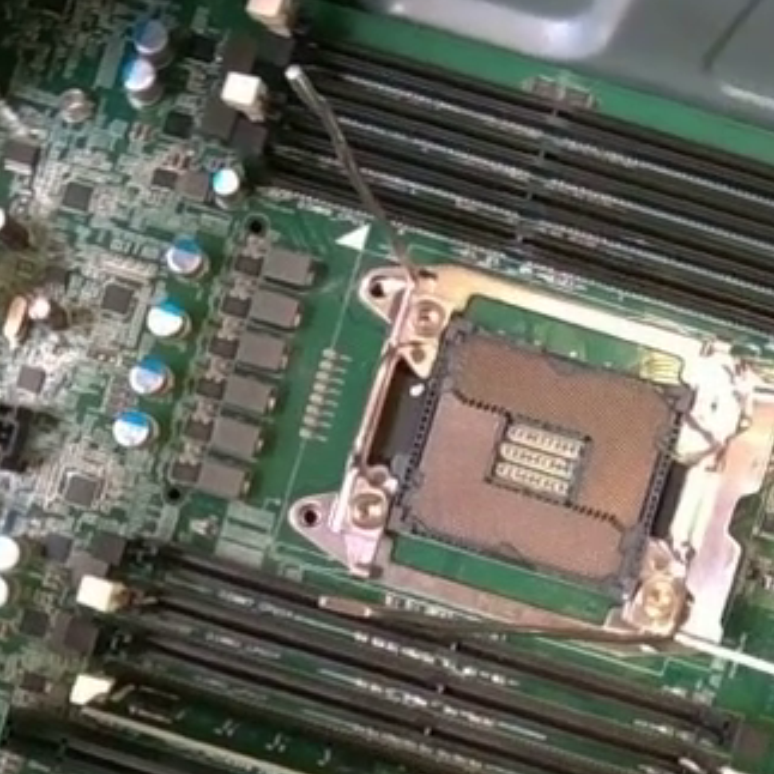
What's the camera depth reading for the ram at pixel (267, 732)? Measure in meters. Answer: 0.219
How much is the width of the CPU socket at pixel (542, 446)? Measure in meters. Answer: 0.058
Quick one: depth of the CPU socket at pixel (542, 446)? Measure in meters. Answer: 0.223
